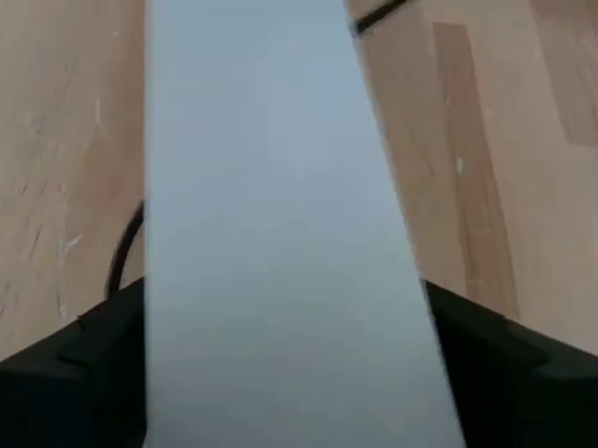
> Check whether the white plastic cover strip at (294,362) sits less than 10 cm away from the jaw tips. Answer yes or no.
yes
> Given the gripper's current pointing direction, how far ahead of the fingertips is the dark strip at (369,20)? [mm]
approx. 84 mm
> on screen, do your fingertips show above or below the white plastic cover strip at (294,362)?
above
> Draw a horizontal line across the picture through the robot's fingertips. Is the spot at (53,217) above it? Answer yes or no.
yes
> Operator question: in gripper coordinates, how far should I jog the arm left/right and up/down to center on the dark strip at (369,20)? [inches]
right 1.6 in, then up 3.0 in
